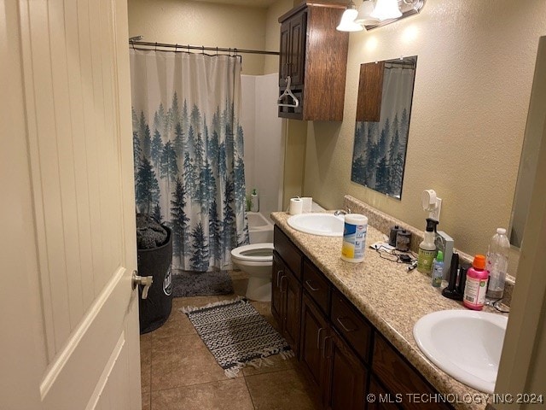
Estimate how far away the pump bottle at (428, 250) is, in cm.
174.6
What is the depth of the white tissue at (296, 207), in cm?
265.0
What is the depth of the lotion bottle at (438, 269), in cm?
162.8
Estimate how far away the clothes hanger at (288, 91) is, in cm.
288.9
